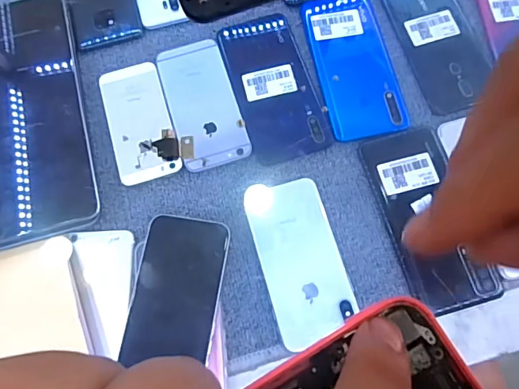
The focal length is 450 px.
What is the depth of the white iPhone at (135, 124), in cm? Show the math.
Opposite edges: (126, 67), (153, 180)
Real span across the view ≈ 11.3 cm
Apparent span = √((153 - 126)² + (180 - 67)²) = 116 px
Distance from the camera = focal length × real span / apparent span = 450 × 11.3 / 116 = 43.8 cm
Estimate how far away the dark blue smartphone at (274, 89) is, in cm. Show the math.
Opposite edges: (253, 20), (296, 157)
Real span across the view ≈ 14.5 cm
Apparent span = √((296 - 253)² + (157 - 20)²) = 144 px
Distance from the camera = focal length × real span / apparent span = 450 × 14.5 / 144 = 45.3 cm
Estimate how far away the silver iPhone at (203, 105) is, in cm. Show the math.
Opposite edges: (185, 45), (221, 165)
Real span across the view ≈ 12.4 cm
Apparent span = √((221 - 185)² + (165 - 45)²) = 125 px
Distance from the camera = focal length × real span / apparent span = 450 × 12.4 / 125 = 44.6 cm
